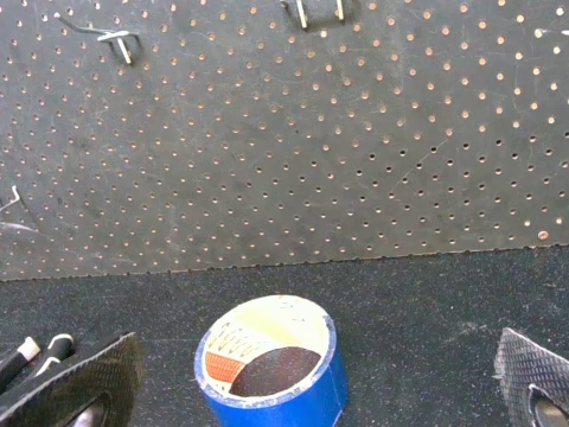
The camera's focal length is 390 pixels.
Q: in the gripper frame, how should the end effector translate to align with the tape roll at pixel column 272, row 363? -> 3.8 centimeters to the left, then 15.9 centimeters down
How far does the tape roll at pixel column 272, row 363 lie from the point of view of this shot? -> 28.9 centimeters
